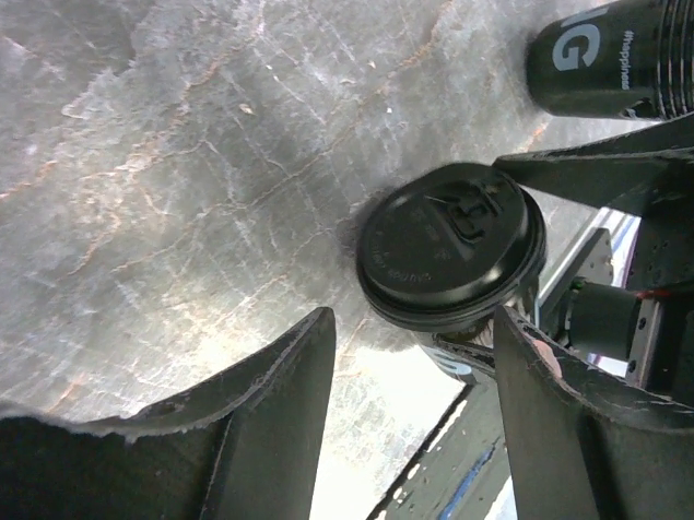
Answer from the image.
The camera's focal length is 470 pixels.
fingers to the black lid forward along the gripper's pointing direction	50 mm
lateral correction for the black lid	right
